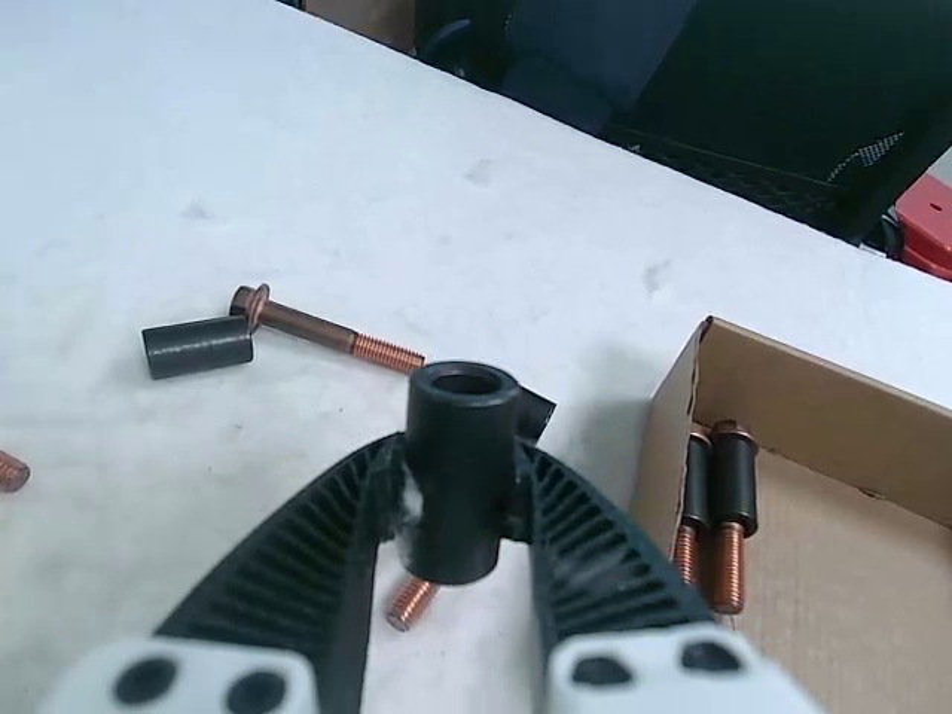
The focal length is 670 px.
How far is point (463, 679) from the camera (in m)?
0.192
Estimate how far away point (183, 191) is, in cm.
30.4
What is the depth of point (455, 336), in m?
0.279
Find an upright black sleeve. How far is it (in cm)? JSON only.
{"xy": [463, 424], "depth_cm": 11.9}
